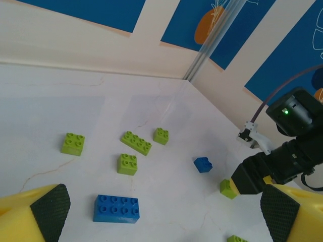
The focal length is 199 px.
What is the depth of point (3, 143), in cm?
29.7
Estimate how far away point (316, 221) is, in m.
0.06
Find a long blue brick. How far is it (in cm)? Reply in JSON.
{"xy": [116, 208], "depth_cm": 28.4}
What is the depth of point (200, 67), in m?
0.91
